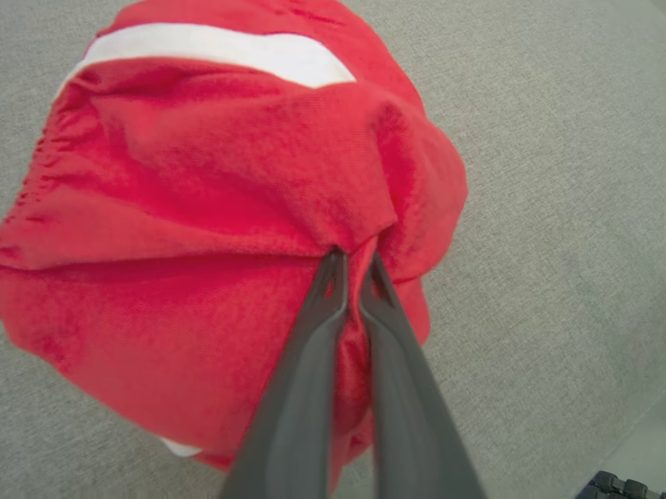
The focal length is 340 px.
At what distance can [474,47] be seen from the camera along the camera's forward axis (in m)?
0.260

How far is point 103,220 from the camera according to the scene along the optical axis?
10.2cm

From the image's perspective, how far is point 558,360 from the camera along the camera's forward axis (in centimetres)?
18.5

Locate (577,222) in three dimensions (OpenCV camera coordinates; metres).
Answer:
(0.160, -0.018, 0.214)

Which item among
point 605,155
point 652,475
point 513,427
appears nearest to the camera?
point 513,427

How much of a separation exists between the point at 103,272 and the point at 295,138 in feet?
0.232

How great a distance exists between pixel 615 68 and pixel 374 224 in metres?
0.354

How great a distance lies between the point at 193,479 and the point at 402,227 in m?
0.131

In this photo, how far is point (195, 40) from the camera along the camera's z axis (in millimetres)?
109

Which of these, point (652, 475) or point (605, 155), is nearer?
point (652, 475)

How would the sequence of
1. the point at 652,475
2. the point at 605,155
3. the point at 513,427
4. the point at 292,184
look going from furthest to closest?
1. the point at 605,155
2. the point at 652,475
3. the point at 513,427
4. the point at 292,184

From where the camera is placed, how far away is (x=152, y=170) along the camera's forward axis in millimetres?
103

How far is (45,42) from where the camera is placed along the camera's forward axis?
0.206 meters

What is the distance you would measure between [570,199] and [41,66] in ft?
1.133

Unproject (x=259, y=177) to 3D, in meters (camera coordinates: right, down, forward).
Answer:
(-0.020, -0.020, 0.092)

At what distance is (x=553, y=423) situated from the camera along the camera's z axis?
17.8cm

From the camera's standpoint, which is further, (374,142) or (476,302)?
(476,302)

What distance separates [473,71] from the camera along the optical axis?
24.7cm

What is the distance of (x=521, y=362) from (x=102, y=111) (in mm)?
220

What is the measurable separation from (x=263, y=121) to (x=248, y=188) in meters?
0.020

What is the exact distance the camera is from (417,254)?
105mm

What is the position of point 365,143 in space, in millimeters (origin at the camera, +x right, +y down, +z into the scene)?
(9, -29, 92)

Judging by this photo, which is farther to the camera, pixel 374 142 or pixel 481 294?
pixel 481 294
